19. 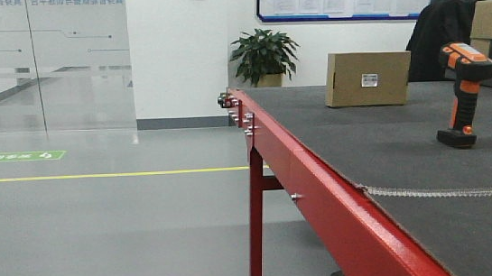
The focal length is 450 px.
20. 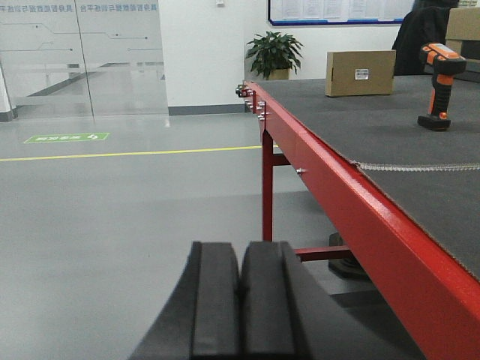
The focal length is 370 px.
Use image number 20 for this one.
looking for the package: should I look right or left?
right
